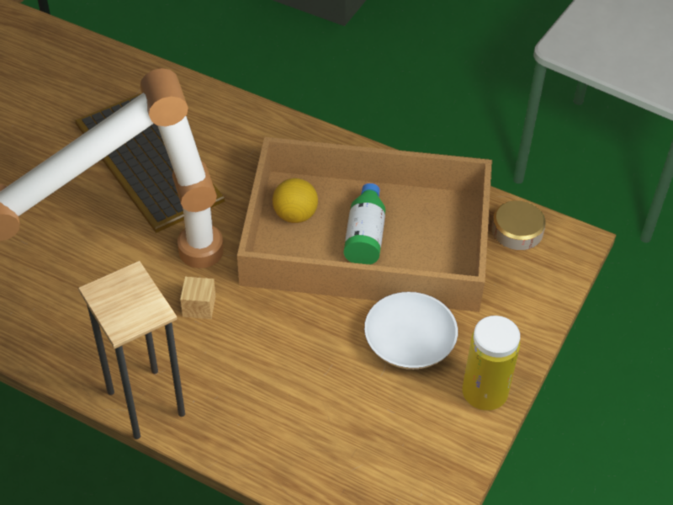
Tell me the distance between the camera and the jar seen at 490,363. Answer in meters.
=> 1.64 m
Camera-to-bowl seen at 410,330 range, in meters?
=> 1.83 m
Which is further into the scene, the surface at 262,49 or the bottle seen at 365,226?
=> the surface at 262,49
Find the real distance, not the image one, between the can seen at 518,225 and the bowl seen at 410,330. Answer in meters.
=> 0.26 m
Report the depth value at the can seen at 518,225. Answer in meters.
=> 1.93 m
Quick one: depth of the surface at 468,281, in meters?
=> 1.80 m
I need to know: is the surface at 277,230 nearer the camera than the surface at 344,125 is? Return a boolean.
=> true
